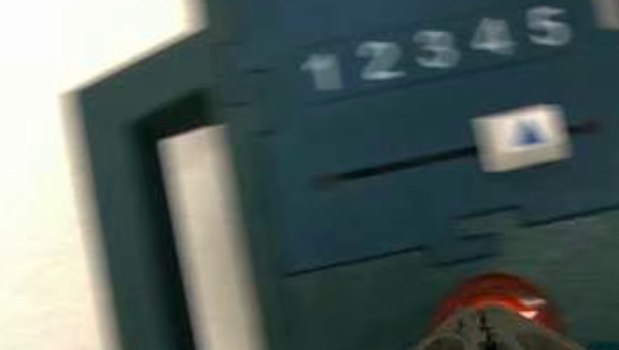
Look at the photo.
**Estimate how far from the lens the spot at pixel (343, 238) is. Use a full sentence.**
From the viewpoint of this photo, the spot at pixel (343, 238) is 19.9 cm away.

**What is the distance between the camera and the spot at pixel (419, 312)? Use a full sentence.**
The camera is separated from the spot at pixel (419, 312) by 19.4 cm.

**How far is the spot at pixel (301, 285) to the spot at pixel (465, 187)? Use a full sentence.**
From the spot at pixel (301, 285) to the spot at pixel (465, 187) it is 4.9 cm.

